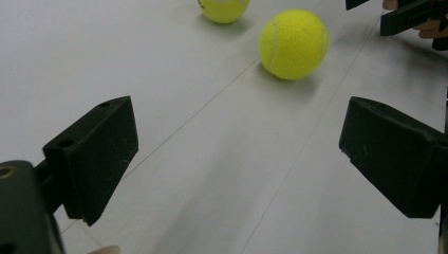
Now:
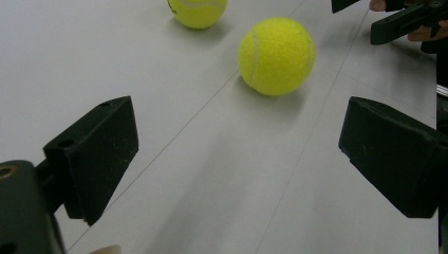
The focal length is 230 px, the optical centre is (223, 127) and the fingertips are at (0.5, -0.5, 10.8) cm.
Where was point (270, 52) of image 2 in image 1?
[288, 37]
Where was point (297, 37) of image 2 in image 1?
[312, 25]
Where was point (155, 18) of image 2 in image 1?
[185, 14]
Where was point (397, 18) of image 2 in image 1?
[406, 10]
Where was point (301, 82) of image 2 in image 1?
[315, 65]
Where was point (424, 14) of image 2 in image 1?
[431, 6]
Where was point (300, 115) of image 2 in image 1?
[313, 98]
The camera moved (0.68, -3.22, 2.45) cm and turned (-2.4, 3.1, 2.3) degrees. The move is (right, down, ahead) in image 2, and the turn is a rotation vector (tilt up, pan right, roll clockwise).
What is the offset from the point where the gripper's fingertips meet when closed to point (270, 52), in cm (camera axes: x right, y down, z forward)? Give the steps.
Match in image 1: (288, 37)
Lens distortion: small
Without the rotation = (288, 37) rotated by (2.4, -3.1, -2.3) degrees = (272, 25)
Shift in y = 25 - 52 = -27 px
Pixels from centre = 25 - 127 = -102 px
Depth = (focal length × move down - pixels from centre × move ahead) / shift = (230 × (-3.22) - (-102) × 2.45) / (-27) = (-740.6 - (-249.9)) / (-27) = -490.7 / (-27) = 18.2 cm
Right of the camera = (x - centre x) × depth / focal length = (270 - 223) × 18.2 / 230 = 3.7 cm
Down from the camera = (y - centre y) × depth / focal length = (52 - 127) × 18.2 / 230 = -5.9 cm
From the fingertips = (right, down, depth) - fingertips = (3.7, -5.9, 18.2) - (0.5, -0.5, 10.8) = (3.2, -5.4, 7.4) cm
Between the fingers? no
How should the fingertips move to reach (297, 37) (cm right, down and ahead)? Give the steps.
Match in image 1: (312, 25)
Lens distortion: small
Without the rotation = (312, 25) rotated by (2.4, -3.1, -2.3) degrees = (295, 12)
Shift in y = 12 - 37 = -25 px
Pixels from centre = 12 - 127 = -115 px
Depth = (focal length × move down - pixels from centre × move ahead) / shift = (230 × (-3.22) - (-115) × 2.45) / (-25) = (-740.6 - (-281.75)) / (-25) = -458.85 / (-25) = 18.4 cm
Right of the camera = (x - centre x) × depth / focal length = (297 - 223) × 18.4 / 230 = 5.9 cm
Down from the camera = (y - centre y) × depth / focal length = (37 - 127) × 18.4 / 230 = -7.2 cm
From the fingertips = (right, down, depth) - fingertips = (5.9, -7.2, 18.4) - (0.5, -0.5, 10.8) = (5.4, -6.7, 7.6) cm
Between the fingers? no
